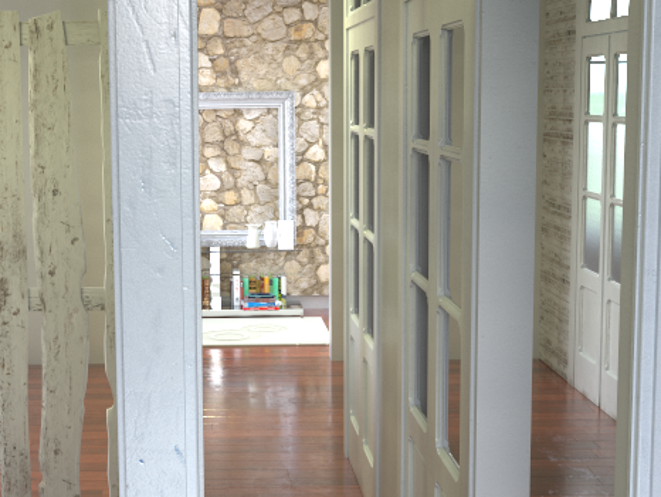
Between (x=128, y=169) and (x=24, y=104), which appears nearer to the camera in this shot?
(x=128, y=169)

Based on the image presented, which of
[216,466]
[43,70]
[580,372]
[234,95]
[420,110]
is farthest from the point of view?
[234,95]

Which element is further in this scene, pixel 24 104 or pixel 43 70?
pixel 24 104

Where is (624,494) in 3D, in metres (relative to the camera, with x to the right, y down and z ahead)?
(0.47, 0.40, 2.10)

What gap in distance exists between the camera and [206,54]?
10158mm

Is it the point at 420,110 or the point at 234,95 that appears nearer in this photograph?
the point at 420,110

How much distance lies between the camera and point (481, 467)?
324 cm

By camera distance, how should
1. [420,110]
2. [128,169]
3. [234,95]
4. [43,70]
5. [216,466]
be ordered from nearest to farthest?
[128,169]
[420,110]
[43,70]
[216,466]
[234,95]

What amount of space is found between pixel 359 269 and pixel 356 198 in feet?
1.55

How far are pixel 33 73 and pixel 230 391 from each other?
3.38 metres

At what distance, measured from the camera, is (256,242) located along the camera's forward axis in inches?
398

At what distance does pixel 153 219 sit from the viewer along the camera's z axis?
1889 millimetres

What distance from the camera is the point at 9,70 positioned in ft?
15.2

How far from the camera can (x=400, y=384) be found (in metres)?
4.42

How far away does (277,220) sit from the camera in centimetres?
1038

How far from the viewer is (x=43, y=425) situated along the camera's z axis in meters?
4.81

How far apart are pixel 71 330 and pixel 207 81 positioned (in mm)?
5672

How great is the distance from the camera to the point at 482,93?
3124mm

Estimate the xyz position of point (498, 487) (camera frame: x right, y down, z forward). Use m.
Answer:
(0.42, 0.61, 3.25)

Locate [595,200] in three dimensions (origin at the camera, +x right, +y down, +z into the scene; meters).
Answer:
(1.49, -0.27, 7.37)

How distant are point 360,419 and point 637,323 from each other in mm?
3747

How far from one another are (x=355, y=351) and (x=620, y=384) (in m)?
3.90

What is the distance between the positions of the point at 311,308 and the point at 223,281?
769 mm
